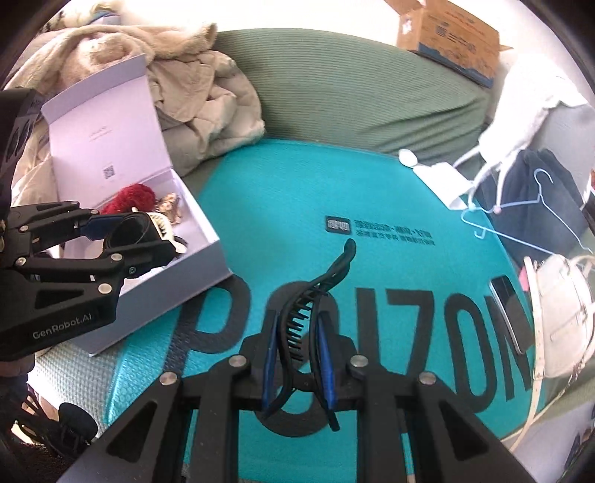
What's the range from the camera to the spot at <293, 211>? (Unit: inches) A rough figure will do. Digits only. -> 14
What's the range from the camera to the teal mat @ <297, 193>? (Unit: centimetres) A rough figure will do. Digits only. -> 38
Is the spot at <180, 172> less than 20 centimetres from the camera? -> no
